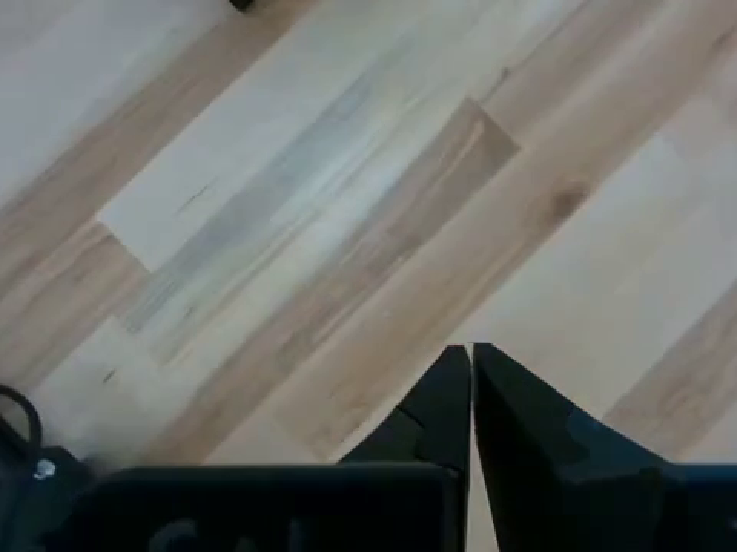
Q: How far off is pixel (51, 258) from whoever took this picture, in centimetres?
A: 27.5
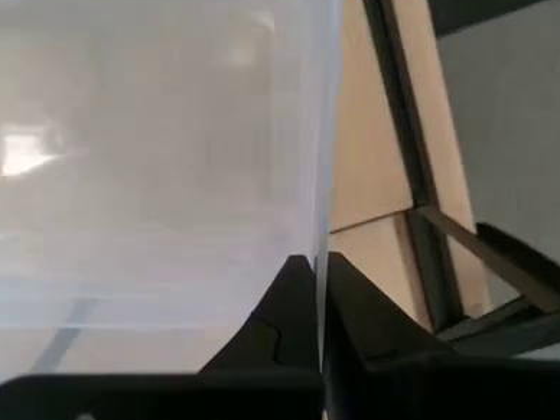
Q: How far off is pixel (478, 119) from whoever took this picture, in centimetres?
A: 115.2
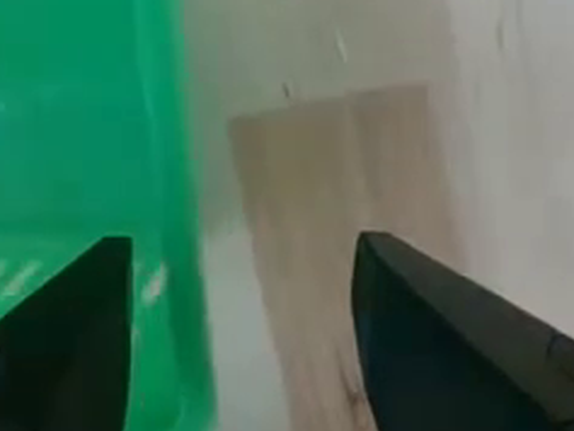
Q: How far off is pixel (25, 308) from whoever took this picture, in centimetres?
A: 7.9
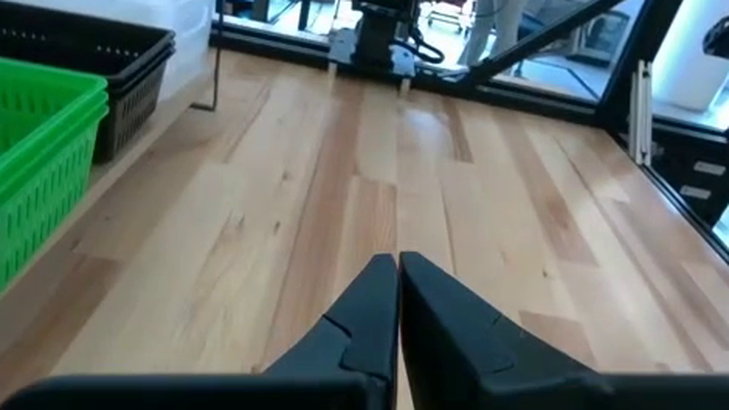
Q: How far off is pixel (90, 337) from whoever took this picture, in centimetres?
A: 26.6
